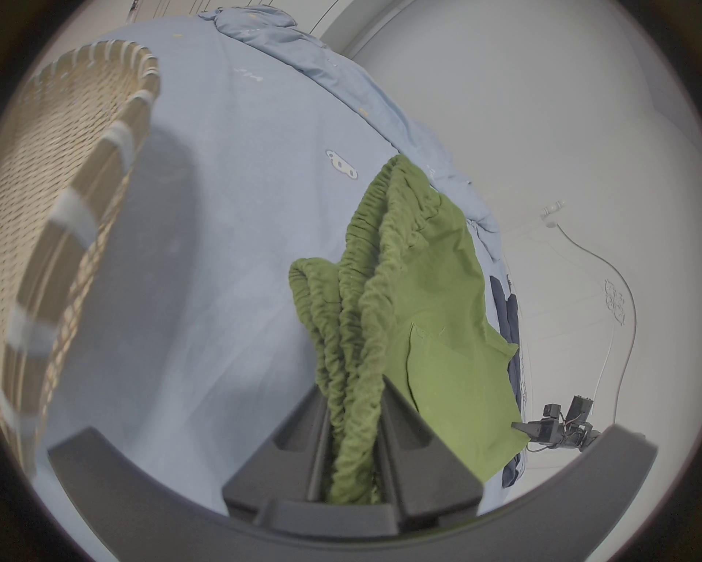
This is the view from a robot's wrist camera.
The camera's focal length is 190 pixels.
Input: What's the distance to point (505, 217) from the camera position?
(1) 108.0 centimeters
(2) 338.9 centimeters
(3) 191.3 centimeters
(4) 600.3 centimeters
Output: (1) 108.0 centimeters
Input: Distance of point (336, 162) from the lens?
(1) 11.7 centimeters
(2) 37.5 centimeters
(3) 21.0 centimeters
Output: (3) 21.0 centimeters
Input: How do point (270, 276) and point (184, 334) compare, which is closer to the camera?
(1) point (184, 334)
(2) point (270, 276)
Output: (1) point (184, 334)
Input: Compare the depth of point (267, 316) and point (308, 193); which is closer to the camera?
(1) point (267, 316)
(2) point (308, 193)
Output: (1) point (267, 316)
